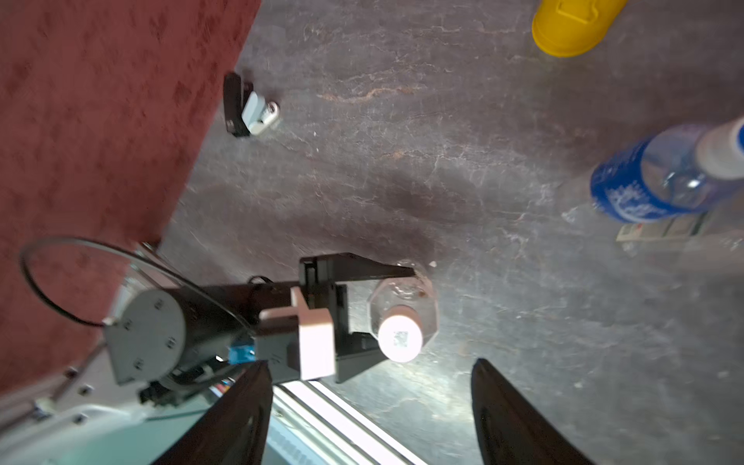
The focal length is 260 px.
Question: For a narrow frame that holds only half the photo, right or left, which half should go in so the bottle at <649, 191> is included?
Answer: Right.

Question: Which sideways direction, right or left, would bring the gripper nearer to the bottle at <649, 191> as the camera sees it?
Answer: Right.

